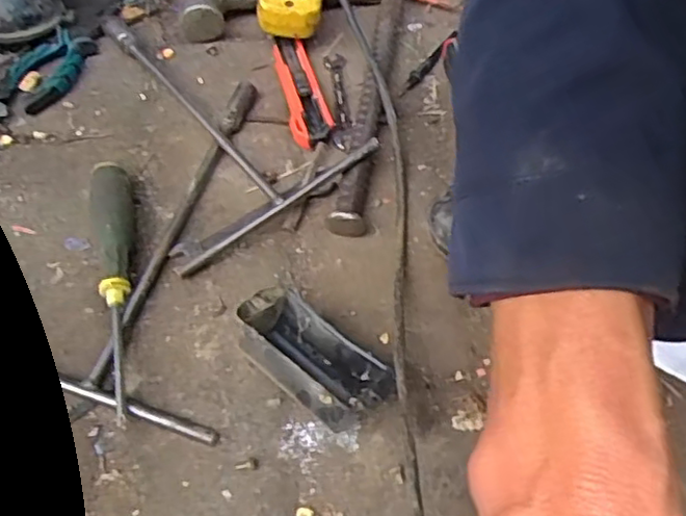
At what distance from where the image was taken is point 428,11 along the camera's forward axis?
26.86 inches

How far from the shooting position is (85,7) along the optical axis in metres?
0.680

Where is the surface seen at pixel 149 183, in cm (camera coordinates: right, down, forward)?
(-15.9, -6.1, 55.3)

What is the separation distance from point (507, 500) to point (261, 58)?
53.6cm

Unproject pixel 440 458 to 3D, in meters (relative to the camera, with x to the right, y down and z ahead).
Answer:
(0.062, 0.128, 0.431)

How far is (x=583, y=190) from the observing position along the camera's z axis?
0.191 meters

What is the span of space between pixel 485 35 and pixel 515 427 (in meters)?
0.122

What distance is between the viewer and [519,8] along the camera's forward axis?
0.675 ft

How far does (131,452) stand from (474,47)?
335 millimetres

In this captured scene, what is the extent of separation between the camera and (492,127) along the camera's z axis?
0.692ft

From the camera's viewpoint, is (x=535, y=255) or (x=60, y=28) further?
(x=60, y=28)

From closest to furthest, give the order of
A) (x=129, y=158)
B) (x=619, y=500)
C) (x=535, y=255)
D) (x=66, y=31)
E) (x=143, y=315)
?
(x=619, y=500) → (x=535, y=255) → (x=143, y=315) → (x=129, y=158) → (x=66, y=31)

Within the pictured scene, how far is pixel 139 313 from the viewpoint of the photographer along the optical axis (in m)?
0.484

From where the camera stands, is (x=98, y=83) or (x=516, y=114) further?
(x=98, y=83)

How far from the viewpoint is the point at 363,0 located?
0.674 m

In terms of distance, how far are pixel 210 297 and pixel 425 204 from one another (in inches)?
7.36

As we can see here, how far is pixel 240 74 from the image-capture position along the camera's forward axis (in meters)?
0.627

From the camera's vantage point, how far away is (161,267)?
501mm

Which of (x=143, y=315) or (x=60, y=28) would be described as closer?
(x=143, y=315)

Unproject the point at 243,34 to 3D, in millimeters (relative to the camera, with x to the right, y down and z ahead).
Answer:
(-99, -222, 669)

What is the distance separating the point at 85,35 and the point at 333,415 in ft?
1.476

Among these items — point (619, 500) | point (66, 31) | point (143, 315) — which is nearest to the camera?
point (619, 500)

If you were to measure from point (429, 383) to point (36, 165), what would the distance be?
37.3 cm
